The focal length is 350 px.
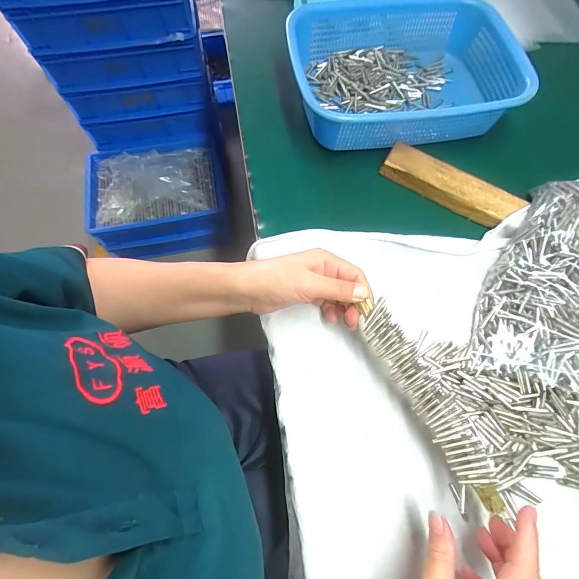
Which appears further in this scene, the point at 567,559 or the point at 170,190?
the point at 170,190

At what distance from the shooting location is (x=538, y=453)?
321 millimetres

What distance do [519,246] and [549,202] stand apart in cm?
5.7

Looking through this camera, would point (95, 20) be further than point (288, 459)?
Yes

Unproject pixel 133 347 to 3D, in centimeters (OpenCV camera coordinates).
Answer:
(-11.0, 4.1, 25.3)

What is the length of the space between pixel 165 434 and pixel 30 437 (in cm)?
7.2

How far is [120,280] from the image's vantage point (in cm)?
33.1

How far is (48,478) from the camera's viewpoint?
0.555ft

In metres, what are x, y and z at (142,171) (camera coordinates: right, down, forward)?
(-0.463, -0.374, 1.124)

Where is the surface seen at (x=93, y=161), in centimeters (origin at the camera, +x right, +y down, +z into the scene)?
(-61.0, -40.0, 111.4)

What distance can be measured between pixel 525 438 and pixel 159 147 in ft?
3.98

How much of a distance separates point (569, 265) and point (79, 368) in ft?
1.43

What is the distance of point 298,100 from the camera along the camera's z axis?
1.652ft

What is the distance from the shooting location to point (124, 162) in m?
1.12

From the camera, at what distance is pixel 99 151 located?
1.14 metres

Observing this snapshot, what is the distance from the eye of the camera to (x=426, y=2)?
1.496 ft

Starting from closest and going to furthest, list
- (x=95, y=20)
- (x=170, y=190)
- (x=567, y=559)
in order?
(x=567, y=559) → (x=95, y=20) → (x=170, y=190)

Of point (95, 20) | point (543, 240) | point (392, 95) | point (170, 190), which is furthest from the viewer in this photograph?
point (170, 190)

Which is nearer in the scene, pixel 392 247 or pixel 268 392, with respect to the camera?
pixel 392 247

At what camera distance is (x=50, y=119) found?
1.47m

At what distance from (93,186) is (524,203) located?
1.16 m

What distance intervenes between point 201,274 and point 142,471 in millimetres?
169

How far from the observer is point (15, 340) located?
0.19m
